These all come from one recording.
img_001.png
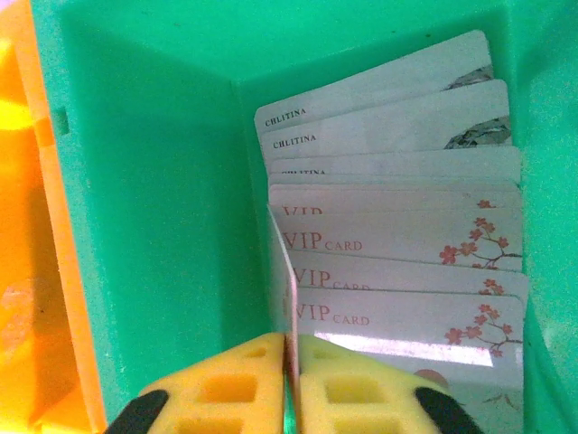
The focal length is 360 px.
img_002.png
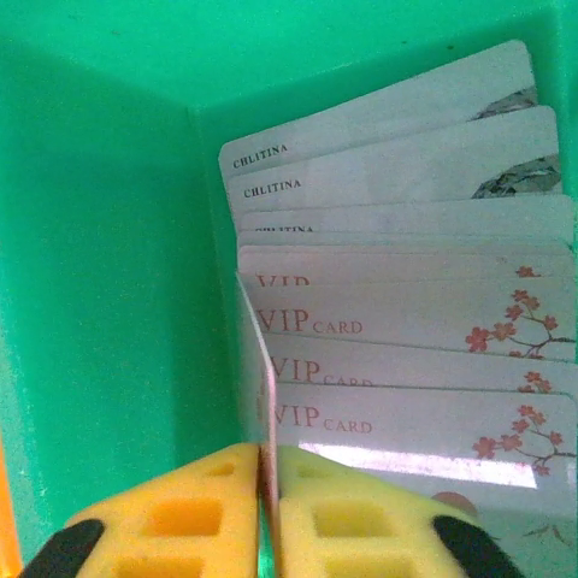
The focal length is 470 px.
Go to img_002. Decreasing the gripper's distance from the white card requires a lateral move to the right.
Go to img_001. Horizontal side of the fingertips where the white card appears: right
